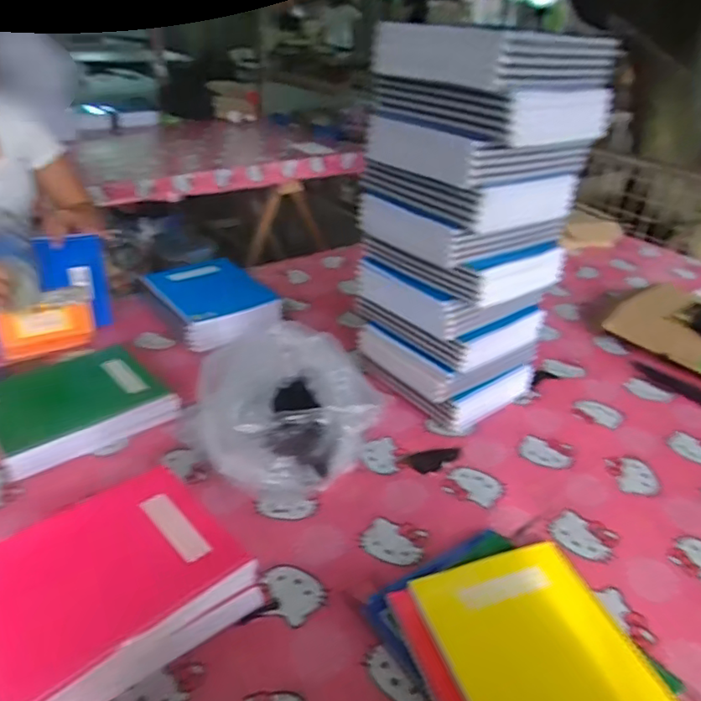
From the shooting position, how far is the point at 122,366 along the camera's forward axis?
0.98 meters

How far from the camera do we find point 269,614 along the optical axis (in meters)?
0.67

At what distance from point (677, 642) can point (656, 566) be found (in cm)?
10.6

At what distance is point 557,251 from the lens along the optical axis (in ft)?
2.88

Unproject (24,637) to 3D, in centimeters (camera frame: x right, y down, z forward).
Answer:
(-31.1, 27.4, 54.5)

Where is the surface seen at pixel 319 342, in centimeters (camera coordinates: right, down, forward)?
(-5.1, -1.3, 94.4)

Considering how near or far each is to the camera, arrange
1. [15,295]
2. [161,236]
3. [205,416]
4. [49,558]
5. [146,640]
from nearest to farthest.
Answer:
[146,640], [49,558], [205,416], [15,295], [161,236]

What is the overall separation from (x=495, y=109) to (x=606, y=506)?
0.58m

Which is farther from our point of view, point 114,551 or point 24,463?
point 24,463

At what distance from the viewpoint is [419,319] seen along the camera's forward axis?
0.91m

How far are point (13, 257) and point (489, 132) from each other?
2.714 ft

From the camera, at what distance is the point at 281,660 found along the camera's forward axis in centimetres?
62.0

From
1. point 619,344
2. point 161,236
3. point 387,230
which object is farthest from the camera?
point 161,236

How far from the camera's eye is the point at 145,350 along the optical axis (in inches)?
46.02

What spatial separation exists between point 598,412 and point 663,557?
1.032ft

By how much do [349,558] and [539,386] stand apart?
1.769 ft

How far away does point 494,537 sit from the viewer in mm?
758

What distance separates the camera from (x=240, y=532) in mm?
752

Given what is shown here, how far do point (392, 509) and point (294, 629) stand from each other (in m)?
0.22

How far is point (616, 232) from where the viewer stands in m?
1.85

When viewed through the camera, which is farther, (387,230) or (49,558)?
(387,230)

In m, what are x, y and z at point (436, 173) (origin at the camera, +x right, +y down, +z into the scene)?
(0.116, -0.238, 0.769)

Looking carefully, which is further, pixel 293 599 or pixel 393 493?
pixel 393 493
